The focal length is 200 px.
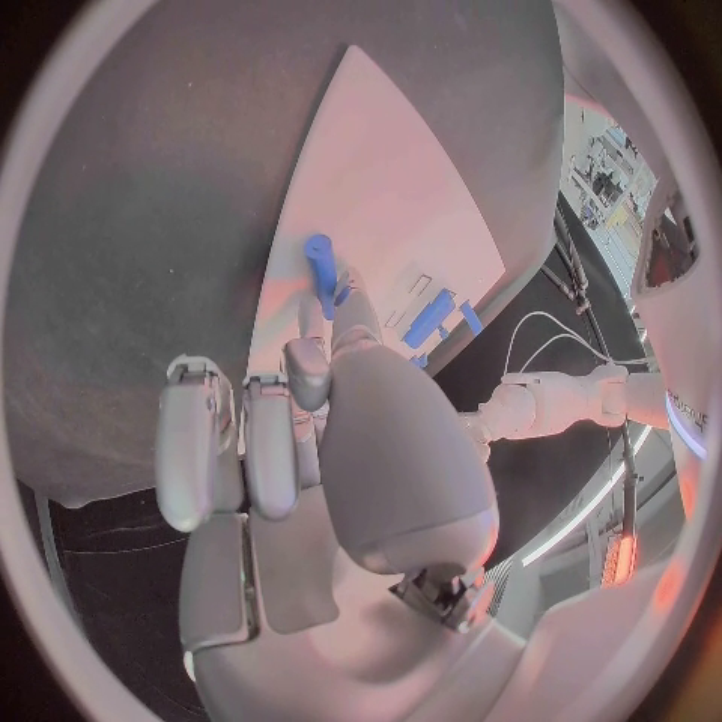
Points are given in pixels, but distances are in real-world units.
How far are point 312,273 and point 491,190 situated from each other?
0.541 ft

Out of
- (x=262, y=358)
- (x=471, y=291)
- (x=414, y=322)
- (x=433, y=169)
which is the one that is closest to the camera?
(x=433, y=169)

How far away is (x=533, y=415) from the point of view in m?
0.29

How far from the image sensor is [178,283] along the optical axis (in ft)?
0.24

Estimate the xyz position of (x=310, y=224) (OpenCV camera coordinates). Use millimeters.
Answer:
(-21, -54, 91)

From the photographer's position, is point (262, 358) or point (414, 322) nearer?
point (262, 358)

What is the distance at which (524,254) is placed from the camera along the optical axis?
0.30 meters

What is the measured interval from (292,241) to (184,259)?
0.05m

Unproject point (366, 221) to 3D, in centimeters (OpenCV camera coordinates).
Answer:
(0.7, -6.3, 10.5)

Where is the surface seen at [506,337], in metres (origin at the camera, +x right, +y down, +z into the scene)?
(0.567, -0.067, 0.628)

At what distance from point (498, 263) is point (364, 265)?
0.26 metres

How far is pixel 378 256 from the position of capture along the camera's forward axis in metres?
0.13

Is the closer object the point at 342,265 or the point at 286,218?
the point at 286,218

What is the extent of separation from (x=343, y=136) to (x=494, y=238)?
21.5 centimetres

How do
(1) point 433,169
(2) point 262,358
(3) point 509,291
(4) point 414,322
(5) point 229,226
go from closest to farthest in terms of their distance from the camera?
(5) point 229,226
(1) point 433,169
(2) point 262,358
(4) point 414,322
(3) point 509,291

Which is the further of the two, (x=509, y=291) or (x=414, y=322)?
(x=509, y=291)

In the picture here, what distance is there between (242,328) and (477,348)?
80.7 cm

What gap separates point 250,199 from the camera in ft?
0.23

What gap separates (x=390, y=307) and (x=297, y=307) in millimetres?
91

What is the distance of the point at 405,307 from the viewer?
18.3 centimetres

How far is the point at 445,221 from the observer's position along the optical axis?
5.31 inches

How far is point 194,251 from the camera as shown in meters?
0.07

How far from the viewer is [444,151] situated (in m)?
0.09
